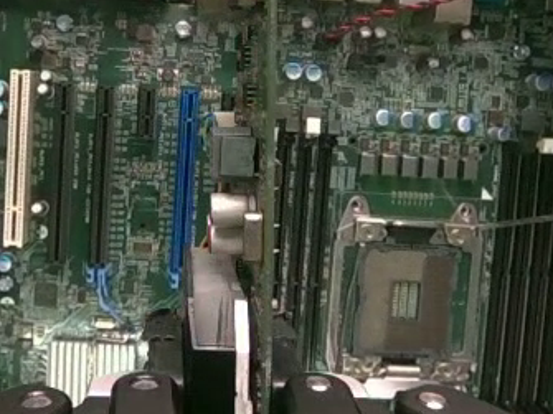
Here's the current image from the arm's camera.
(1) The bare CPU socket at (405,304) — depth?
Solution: 0.349 metres
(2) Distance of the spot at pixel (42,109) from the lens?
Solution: 0.304 metres
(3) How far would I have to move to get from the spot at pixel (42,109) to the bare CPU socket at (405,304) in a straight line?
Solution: 0.208 metres
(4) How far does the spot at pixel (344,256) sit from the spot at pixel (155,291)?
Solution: 0.096 metres
